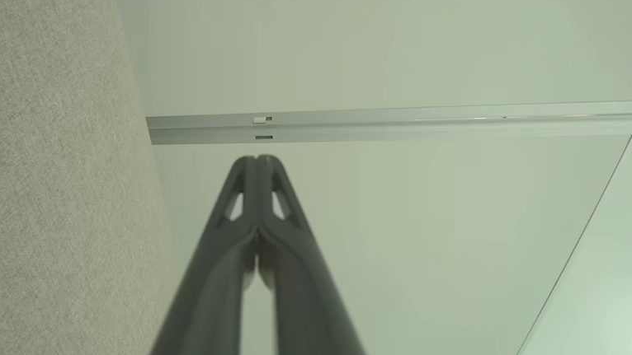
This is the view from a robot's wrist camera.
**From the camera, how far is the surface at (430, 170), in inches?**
About 34.8 in

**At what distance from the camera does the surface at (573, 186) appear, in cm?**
About 93.8 cm

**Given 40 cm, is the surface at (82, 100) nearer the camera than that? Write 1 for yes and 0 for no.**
1

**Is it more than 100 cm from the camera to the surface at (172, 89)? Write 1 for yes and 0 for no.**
0

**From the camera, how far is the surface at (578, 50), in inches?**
About 28.9 in

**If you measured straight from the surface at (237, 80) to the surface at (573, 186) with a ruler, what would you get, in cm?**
About 74.1 cm

